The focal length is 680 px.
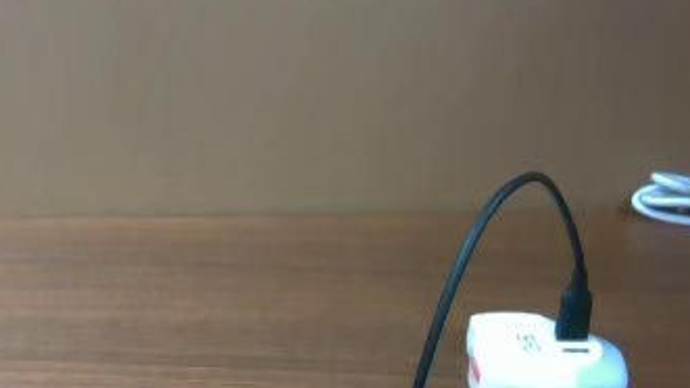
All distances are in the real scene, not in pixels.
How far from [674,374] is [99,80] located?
474mm

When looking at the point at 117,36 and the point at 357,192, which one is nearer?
the point at 117,36

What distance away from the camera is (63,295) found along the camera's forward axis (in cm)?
48.0

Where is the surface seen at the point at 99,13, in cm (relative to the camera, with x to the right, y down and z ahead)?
(-20.6, -15.3, 54.9)

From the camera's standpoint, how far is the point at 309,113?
600 millimetres

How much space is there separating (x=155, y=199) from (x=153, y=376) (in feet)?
0.830

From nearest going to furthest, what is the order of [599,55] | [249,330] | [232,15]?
[249,330] → [232,15] → [599,55]

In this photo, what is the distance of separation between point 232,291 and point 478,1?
0.992 feet

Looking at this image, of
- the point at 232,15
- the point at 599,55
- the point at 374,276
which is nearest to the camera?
the point at 374,276

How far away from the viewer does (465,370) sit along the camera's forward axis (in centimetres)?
42.1

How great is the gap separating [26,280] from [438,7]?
396mm

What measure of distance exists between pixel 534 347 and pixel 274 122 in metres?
0.315

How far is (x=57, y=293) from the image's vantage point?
48.3 centimetres

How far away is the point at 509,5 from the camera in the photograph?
0.578m

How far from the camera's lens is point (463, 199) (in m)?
0.643

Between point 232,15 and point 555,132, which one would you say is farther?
point 555,132

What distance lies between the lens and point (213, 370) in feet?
1.334

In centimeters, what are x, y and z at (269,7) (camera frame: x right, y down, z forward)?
(-6.3, -15.3, 56.1)

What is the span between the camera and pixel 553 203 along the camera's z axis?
64.6 centimetres

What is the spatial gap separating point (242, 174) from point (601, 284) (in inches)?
11.87

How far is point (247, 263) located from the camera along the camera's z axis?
53.6 centimetres

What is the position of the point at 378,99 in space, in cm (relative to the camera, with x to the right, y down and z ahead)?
(2.5, -8.1, 60.0)
